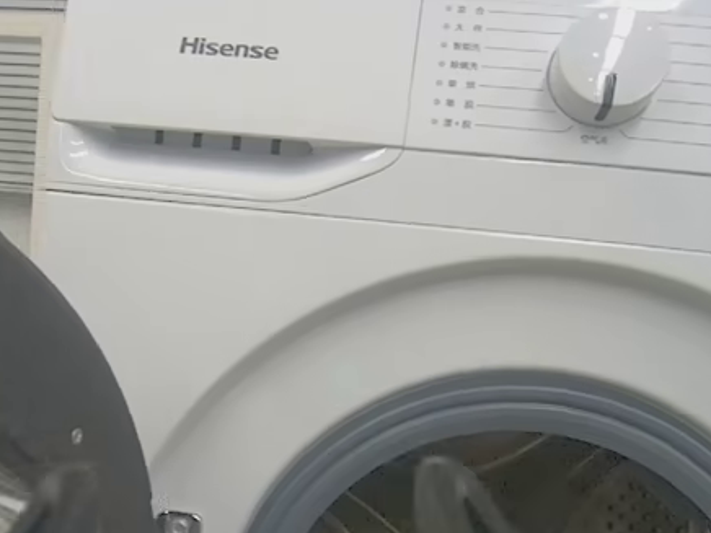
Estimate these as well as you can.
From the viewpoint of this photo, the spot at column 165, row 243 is 45.3 centimeters away.
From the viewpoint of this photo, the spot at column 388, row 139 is 45.1 centimeters away.
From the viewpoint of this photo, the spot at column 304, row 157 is 46.2 centimeters away.
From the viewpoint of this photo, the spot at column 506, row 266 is 44.9 centimeters away.
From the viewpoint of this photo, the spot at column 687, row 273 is 43.8 centimeters away.
